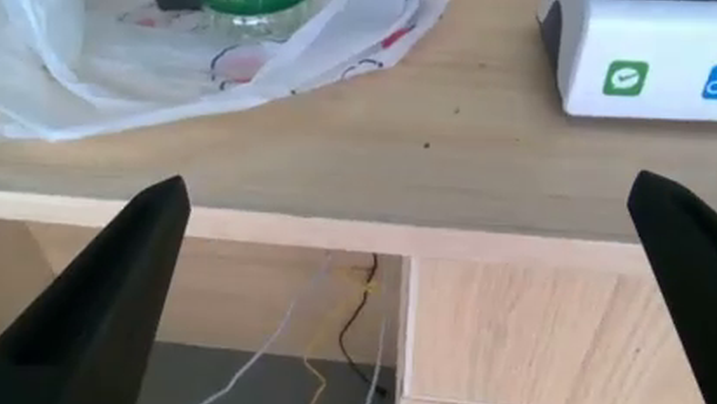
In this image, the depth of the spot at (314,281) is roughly 108cm.
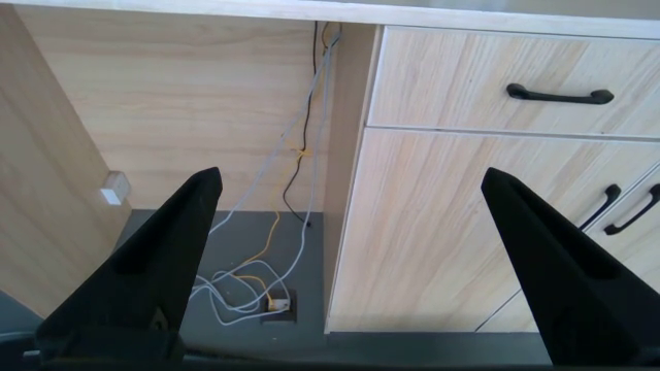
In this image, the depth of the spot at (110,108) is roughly 102cm.
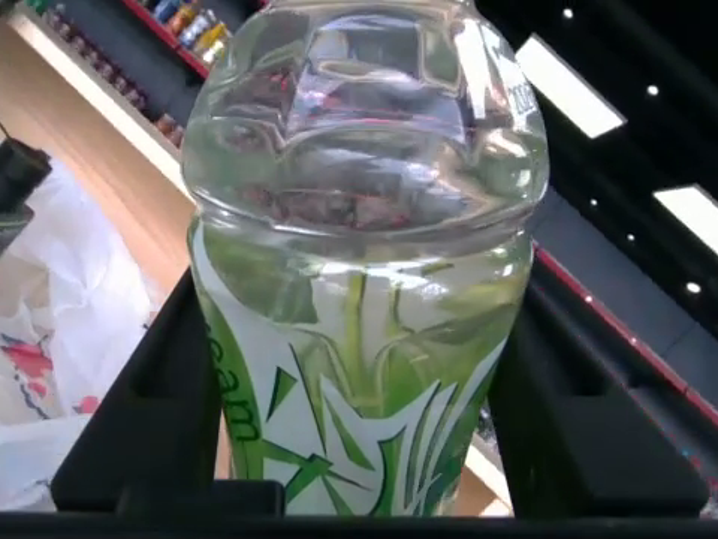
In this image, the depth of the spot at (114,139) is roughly 57cm.
